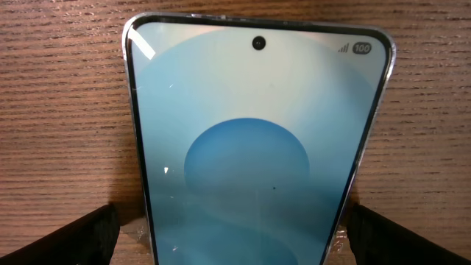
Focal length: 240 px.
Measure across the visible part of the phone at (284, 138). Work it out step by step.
Actual size ≈ 7.5 cm
Edge pixels: (136, 138), (366, 138)
Size in the image = 366 − 136 = 230 px
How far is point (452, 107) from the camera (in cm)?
7.8
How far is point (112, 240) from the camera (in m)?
0.091
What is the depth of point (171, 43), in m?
0.064
